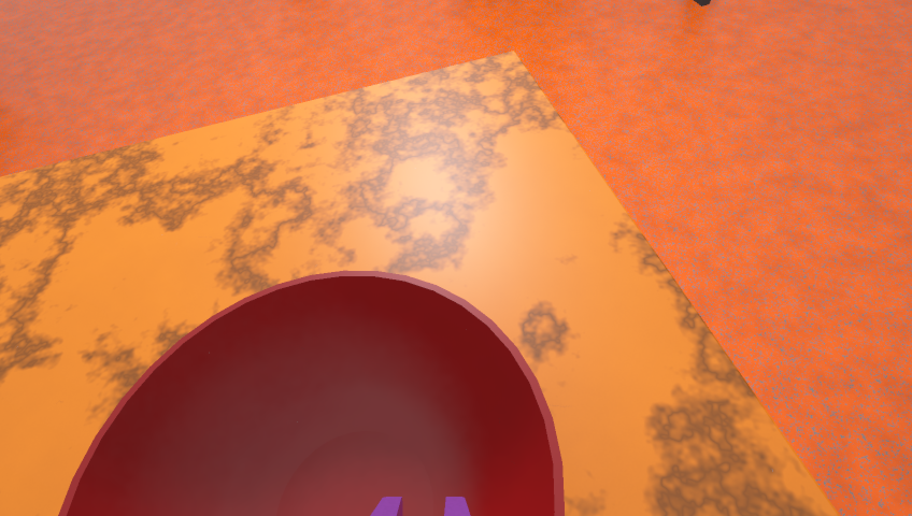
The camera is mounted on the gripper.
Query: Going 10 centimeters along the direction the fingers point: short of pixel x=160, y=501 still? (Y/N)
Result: N
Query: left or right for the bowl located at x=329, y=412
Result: left
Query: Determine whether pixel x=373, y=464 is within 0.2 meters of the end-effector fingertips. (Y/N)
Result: Y
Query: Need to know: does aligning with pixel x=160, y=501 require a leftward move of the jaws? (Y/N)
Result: Y
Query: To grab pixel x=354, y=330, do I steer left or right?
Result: left
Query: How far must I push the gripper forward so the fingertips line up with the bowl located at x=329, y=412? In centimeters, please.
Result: 12.3 centimeters
